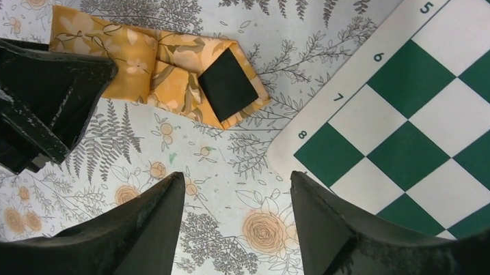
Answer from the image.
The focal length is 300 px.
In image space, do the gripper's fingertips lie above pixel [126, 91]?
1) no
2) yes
1) no
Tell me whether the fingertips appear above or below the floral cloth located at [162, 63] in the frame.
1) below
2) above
1) below
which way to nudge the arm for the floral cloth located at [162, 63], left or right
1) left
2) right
1) left
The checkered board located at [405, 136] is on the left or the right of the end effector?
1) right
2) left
1) right
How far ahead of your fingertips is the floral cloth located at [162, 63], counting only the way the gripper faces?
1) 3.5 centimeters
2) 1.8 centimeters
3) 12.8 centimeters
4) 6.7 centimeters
3) 12.8 centimeters
